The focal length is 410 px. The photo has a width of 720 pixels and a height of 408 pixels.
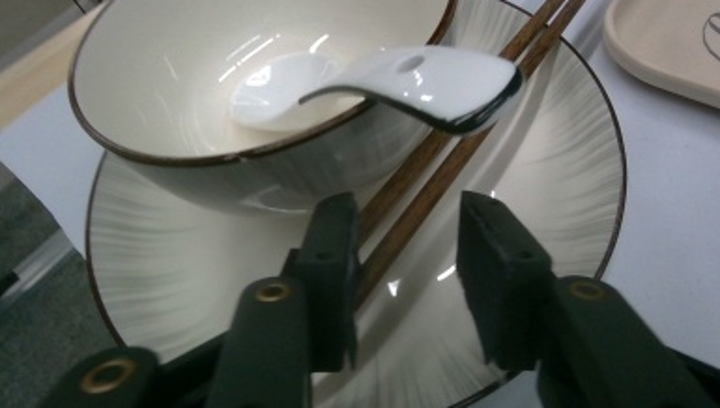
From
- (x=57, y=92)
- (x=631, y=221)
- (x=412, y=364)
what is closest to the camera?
(x=412, y=364)

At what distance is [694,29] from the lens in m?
0.17

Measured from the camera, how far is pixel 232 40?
156mm

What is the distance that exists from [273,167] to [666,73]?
0.16 meters

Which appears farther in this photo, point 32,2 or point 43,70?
point 32,2

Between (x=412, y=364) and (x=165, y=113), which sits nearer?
(x=412, y=364)

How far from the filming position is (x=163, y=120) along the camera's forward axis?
0.457ft

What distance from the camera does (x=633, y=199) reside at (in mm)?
143

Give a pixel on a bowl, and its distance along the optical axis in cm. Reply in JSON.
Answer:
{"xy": [206, 88], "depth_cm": 15.4}

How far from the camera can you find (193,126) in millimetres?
148

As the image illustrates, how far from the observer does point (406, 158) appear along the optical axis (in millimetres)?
107

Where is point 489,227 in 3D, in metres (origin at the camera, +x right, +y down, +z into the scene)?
(0.026, 0.005, 0.081)

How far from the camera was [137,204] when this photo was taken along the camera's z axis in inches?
6.32

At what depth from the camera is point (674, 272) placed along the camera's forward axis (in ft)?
0.42

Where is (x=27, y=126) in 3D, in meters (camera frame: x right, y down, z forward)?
(-0.178, -0.042, 0.219)

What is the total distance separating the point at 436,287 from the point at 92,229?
12.4 centimetres

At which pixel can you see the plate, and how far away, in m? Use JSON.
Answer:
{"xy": [552, 191], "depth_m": 0.137}

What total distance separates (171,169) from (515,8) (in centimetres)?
14.0

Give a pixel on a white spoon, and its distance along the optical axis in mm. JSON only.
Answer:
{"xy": [374, 79], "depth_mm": 80}

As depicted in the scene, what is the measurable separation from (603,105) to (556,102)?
0.062ft
